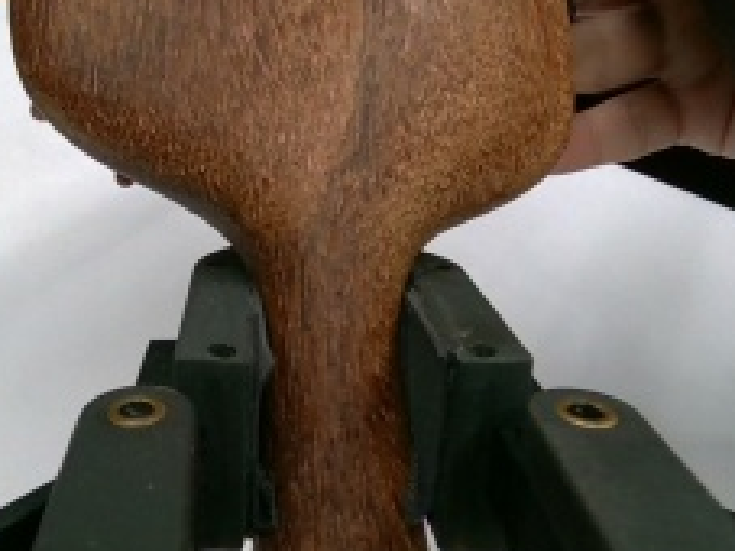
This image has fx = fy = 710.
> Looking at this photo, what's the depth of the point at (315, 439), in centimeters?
7.9 cm
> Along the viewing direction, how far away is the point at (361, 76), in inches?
3.4 in
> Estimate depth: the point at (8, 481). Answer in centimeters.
19.5 cm
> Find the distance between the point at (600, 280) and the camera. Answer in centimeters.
35.9 cm
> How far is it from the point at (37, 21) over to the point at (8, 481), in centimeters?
16.4 cm
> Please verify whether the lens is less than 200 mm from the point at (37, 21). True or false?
True
